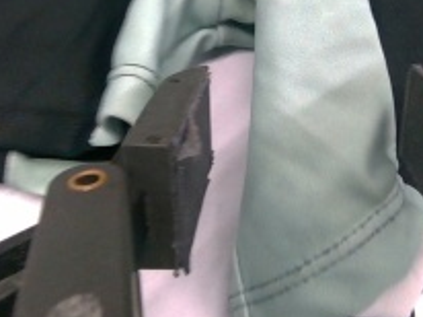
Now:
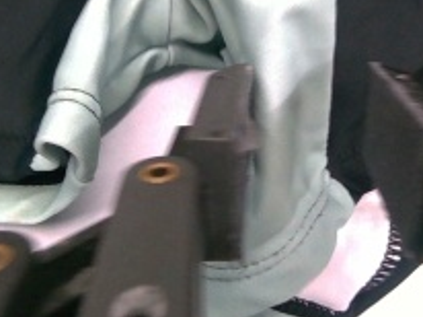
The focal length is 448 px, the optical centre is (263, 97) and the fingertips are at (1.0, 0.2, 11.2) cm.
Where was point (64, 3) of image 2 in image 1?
out of view
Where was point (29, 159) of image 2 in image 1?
[88, 135]
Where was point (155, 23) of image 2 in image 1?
[205, 3]
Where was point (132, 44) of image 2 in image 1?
[184, 23]
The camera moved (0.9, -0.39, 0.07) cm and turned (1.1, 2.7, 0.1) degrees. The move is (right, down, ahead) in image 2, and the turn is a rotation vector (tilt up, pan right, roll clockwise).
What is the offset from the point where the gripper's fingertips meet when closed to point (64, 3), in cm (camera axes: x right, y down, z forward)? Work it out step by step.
In image 1: out of view, so can't triangulate
Depth ≈ 14.8 cm
Right of the camera = (x − centre x) × depth / focal length = (64 − 263) × 14.8 / 448 = -6.6 cm
Down from the camera = (y − centre y) × depth / focal length = (3 − 97) × 14.8 / 448 = -3.1 cm
From the fingertips = (right, down, depth) − fingertips = (-6.6, -3.1, 14.8) − (1.0, 0.2, 11.2) = (-7.6, -3.3, 3.6) cm
Is that point where the fingertips would close? no
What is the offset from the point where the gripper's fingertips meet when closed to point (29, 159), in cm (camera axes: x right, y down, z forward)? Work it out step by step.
In image 1: (88, 135)
Lens distortion: small
With the camera's turn undone = (88, 135) rotated by (-1.1, -2.7, -0.1) degrees = (63, 145)
Shift in x = 63 − 29 = 34 px
Pixels from centre = 63 − 263 = -200 px
Depth = (focal length × move right − pixels from centre × move ahead) / shift = (448 × 0.9 − (-200) × 0.07) / 34 = (403.2 − (-14)) / 34 = 417.2 / 34 = 12.3 cm
Right of the camera = (x − centre x) × depth / focal length = (29 − 263) × 12.3 / 448 = -6.4 cm
Down from the camera = (y − centre y) × depth / focal length = (159 − 97) × 12.3 / 448 = 1.7 cm
From the fingertips = (right, down, depth) − fingertips = (-6.4, 1.7, 12.3) − (1.0, 0.2, 11.2) = (-7.4, 1.5, 1.1) cm
Is that point where the fingertips would close? no
